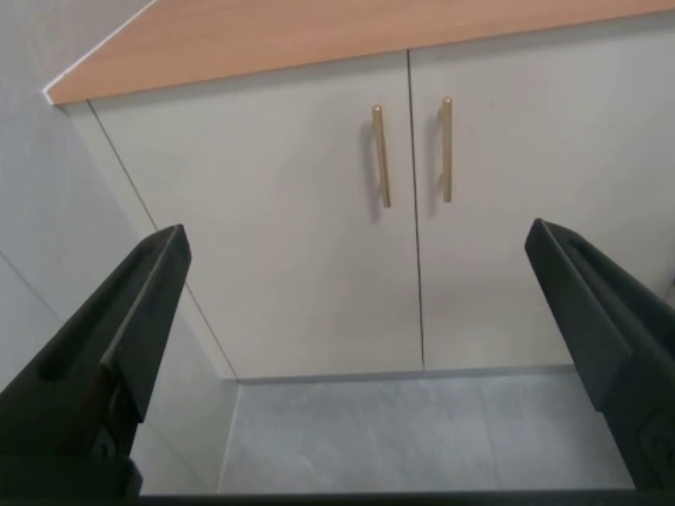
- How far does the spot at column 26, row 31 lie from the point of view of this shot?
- 52 centimetres.
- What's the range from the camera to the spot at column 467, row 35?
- 50 centimetres.
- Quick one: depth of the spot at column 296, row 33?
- 58 centimetres.
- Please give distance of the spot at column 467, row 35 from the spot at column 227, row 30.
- 34 centimetres.
